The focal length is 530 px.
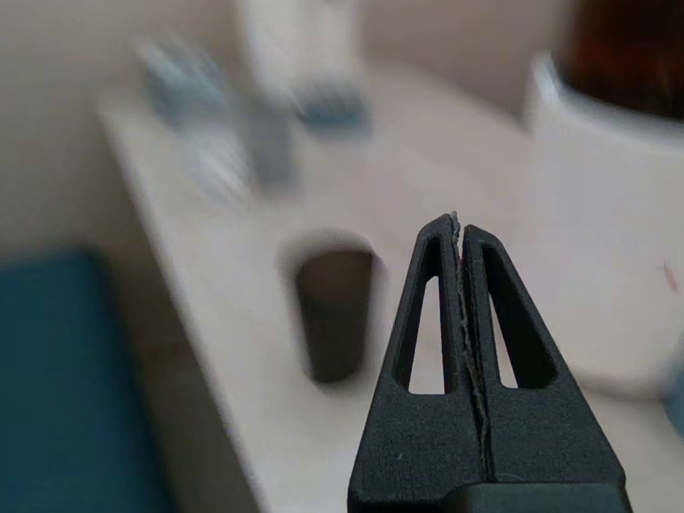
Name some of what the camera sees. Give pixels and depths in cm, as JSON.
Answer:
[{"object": "cup", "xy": [333, 313], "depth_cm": 41.3}]

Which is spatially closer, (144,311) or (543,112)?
(543,112)

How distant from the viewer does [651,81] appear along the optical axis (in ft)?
1.036

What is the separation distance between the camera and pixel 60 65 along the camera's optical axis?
1.093m

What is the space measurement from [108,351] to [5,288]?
30.8 cm

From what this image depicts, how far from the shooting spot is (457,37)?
1.408m

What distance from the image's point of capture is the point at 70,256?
115.8cm

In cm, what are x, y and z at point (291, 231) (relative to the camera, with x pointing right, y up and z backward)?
(-5.9, 3.1, -66.5)

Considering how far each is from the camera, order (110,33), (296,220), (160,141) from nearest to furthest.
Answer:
(296,220), (160,141), (110,33)

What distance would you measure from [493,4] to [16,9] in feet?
3.595

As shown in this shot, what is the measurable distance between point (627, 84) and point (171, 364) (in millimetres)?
1417

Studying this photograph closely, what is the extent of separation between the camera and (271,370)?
48.0 centimetres

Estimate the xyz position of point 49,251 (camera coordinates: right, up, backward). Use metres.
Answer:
(-0.601, 0.010, -1.173)

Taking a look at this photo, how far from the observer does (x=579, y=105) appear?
0.350m

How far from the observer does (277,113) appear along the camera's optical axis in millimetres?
731

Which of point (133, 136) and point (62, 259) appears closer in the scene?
point (133, 136)

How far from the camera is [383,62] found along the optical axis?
1258 mm

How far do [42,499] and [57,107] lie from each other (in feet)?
2.485
